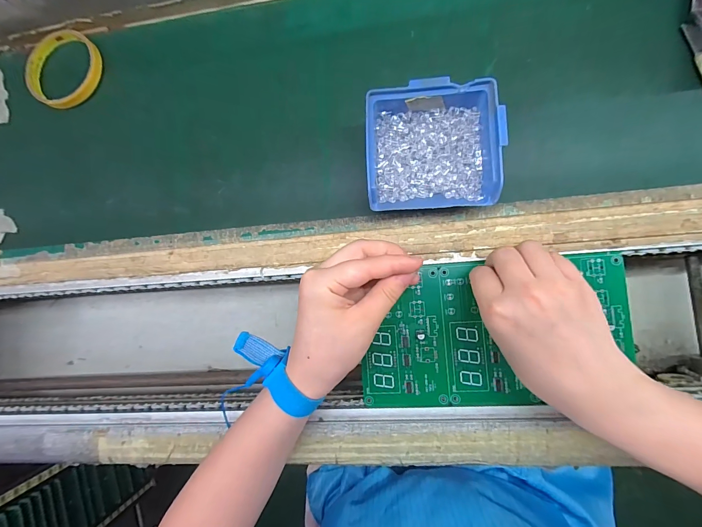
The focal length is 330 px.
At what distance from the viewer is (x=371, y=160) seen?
26.4cm

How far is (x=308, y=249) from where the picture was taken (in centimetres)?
31.0

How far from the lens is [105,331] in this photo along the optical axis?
1.550ft

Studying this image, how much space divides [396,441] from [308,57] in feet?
1.220

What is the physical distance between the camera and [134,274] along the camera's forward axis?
1.096 ft

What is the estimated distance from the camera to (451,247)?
293 millimetres

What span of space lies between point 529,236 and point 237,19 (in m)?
0.360

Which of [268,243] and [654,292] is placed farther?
[654,292]

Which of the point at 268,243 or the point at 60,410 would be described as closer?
the point at 268,243

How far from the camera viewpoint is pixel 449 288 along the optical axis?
0.300m

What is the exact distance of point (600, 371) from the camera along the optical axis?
20.6 cm

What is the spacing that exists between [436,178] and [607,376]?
0.185m

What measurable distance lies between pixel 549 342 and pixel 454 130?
183 mm

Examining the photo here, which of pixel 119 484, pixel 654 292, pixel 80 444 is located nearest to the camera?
pixel 80 444

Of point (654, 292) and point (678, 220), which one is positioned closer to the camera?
point (678, 220)

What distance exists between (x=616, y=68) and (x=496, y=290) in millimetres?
229

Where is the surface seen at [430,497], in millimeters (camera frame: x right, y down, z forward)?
(70, 207, 291)

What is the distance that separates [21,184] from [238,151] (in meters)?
0.261

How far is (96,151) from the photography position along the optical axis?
35.8cm

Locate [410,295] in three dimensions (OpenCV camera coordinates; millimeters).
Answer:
(55, 30, 305)

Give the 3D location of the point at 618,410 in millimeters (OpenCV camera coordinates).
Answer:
(164, 90, 202)

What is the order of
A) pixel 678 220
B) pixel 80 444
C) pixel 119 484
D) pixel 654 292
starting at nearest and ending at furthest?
1. pixel 678 220
2. pixel 80 444
3. pixel 654 292
4. pixel 119 484

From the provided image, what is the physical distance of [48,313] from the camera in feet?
1.566
